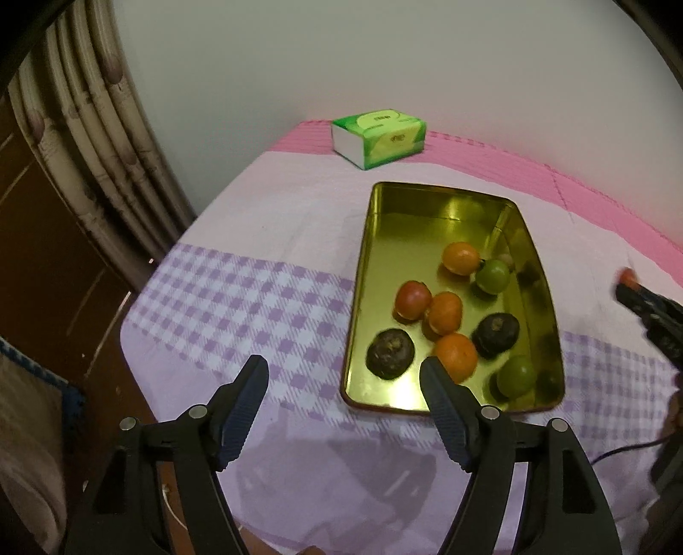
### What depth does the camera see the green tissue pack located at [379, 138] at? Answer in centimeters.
approx. 34.0cm

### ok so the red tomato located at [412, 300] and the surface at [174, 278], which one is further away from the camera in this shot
the surface at [174, 278]

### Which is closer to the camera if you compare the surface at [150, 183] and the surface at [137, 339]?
the surface at [137, 339]

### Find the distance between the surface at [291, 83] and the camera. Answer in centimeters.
approx. 45.4cm

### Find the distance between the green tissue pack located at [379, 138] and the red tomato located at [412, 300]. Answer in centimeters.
approx. 26.2cm

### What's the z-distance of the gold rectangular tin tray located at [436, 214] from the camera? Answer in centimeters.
approx. 29.8cm

